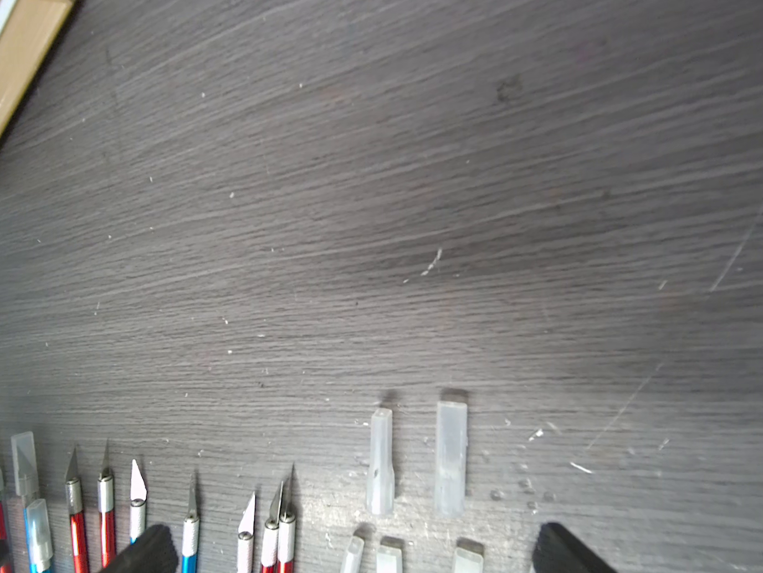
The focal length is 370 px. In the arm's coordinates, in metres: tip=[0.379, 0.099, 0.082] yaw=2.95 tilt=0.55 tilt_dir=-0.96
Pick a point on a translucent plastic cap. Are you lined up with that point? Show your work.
Translucent plastic cap: pixel (452, 412)
Spot straight below the gripper: (431, 443)
Offset right in the image: about 0.009 m
Offset up in the image: about 0.014 m
Image right, in the arm's axes = (cos(yaw), sin(yaw)) = (cos(2.95), sin(2.95)) = (-0.982, 0.190)
Image up, in the arm's axes = (-sin(yaw), cos(yaw)) = (-0.190, -0.982)
Move = offset right * image right + offset up * image up = 0.009 * (-0.982, 0.190) + 0.014 * (-0.190, -0.982) = (-0.011, -0.012) m
Target = tip + move = (0.379, 0.099) + (-0.011, -0.012) = (0.368, 0.087) m
Distance to move = sqrt((-0.011)^2 + (-0.012)^2) = 0.016 m
Lined up (within 0.02 m)? 0.016 < 0.02, so yes
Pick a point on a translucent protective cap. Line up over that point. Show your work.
Translucent protective cap: pixel (382, 475)
Spot straight below the gripper: (431, 443)
Offset right in the image: about -0.020 m
Offset up in the image: about -0.014 m
Image right, in the arm's axes = (cos(yaw), sin(yaw)) = (cos(2.95), sin(2.95)) = (-0.982, 0.190)
Image up, in the arm's axes = (-sin(yaw), cos(yaw)) = (-0.190, -0.982)
Move = offset right * image right + offset up * image up = -0.020 * (-0.982, 0.190) + (-0.014) * (-0.190, -0.982) = (0.022, 0.010) m
Target = tip + move = (0.379, 0.099) + (0.022, 0.010) = (0.401, 0.109) m
Distance to move = sqrt(0.022^2 + 0.010^2) = 0.024 m
Lined up before moving (within 0.02 m)? 0.024 >= 0.02, so no
